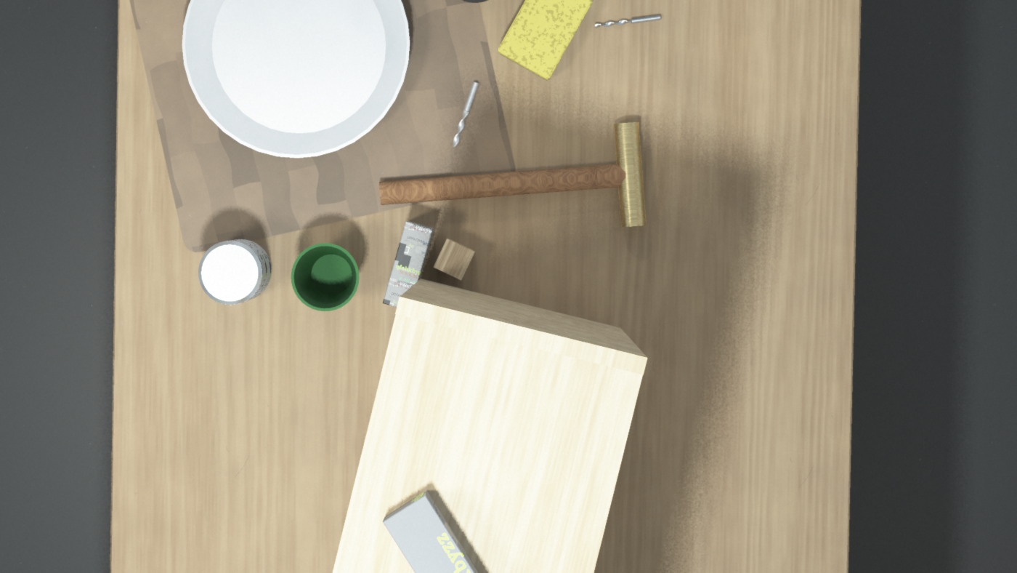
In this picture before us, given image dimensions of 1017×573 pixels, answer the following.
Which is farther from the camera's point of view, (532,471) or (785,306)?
(785,306)

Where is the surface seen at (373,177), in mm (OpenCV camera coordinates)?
(-144, -116, 2935)

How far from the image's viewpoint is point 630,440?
9.661ft

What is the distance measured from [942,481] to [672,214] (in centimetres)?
84.2

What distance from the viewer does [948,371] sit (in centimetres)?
359.7

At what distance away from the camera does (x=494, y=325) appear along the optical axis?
2371 millimetres

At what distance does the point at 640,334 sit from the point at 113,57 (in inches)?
38.81

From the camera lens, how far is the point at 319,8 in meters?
2.926

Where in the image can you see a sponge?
[543, 33]

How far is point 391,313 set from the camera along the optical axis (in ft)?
9.647

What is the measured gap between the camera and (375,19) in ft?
9.600

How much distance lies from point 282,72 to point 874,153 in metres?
0.980

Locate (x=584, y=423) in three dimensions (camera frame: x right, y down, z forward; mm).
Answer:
(66, 119, 2374)

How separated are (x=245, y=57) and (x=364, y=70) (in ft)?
0.418

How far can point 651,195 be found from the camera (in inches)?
115.62

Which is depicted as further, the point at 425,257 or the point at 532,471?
the point at 425,257

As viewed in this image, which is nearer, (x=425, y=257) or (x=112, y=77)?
(x=425, y=257)

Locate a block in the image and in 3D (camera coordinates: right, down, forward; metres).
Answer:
(454, 259), at (-0.057, -0.029, 2.897)

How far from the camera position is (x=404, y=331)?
93.37 inches
